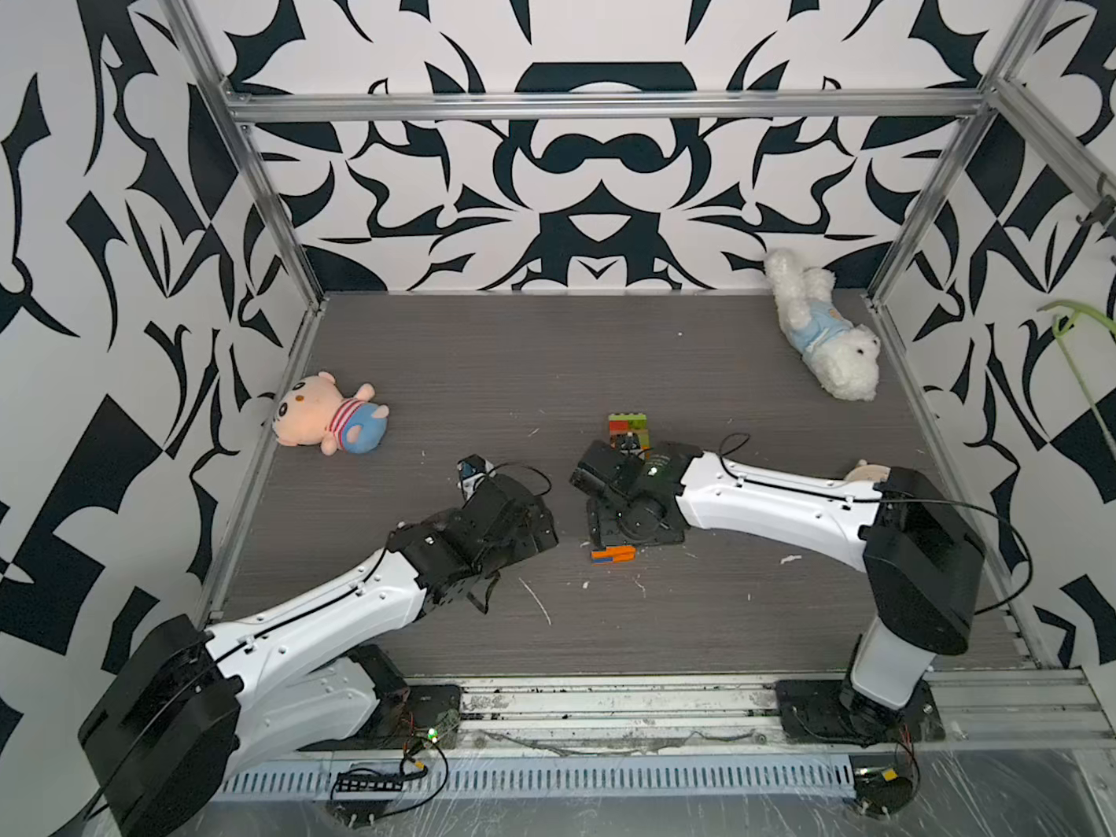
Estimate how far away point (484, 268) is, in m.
1.223
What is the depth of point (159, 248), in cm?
81.9
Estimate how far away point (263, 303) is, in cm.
104.7
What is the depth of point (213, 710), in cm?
40.1
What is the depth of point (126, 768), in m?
0.413
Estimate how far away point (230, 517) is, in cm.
97.4
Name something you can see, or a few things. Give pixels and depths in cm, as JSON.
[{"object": "pink plush pig toy", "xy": [310, 409], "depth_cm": 94.9}, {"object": "white plush dog blue shirt", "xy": [842, 352], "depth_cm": 102.0}, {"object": "green plastic hoop", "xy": [1060, 323], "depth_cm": 80.5}, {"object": "white slotted cable duct", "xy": [426, 779], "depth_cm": 70.8}]
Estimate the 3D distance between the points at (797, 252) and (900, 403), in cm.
34.4
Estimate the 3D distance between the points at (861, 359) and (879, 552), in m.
0.634
